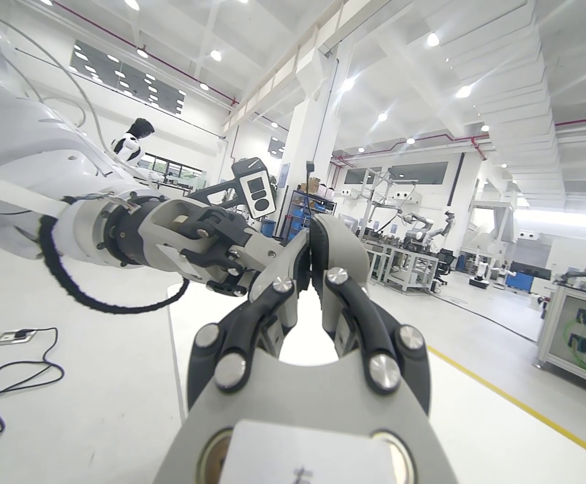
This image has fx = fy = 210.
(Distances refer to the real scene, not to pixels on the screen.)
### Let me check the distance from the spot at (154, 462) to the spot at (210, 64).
336.6 inches

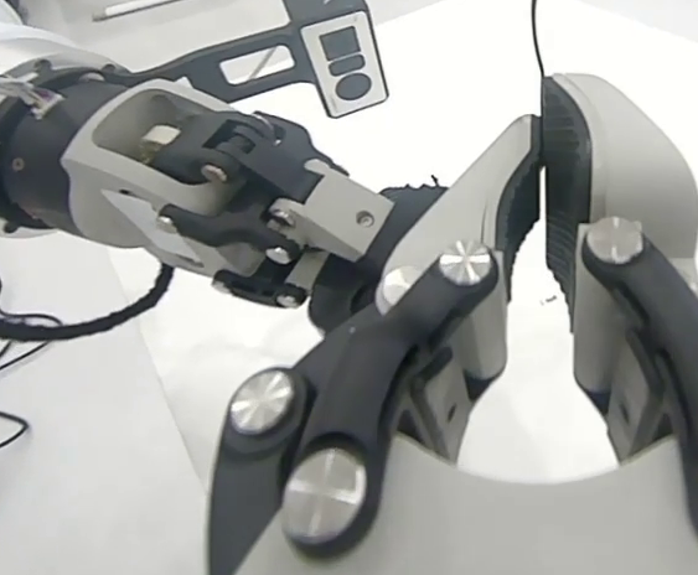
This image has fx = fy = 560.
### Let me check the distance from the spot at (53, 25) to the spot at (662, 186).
124.6 inches

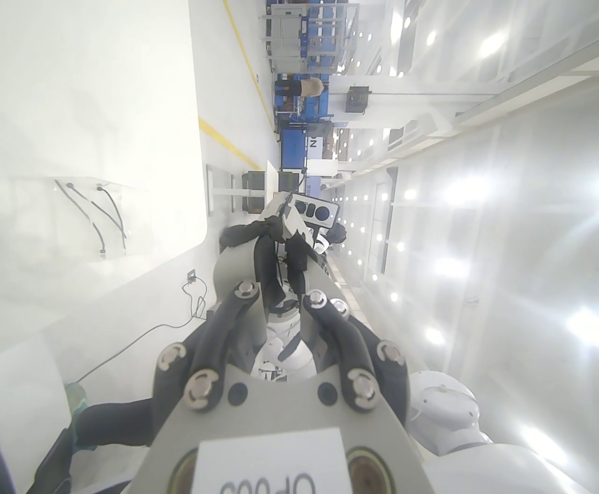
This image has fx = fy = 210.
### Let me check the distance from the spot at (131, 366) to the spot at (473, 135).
245.2 inches

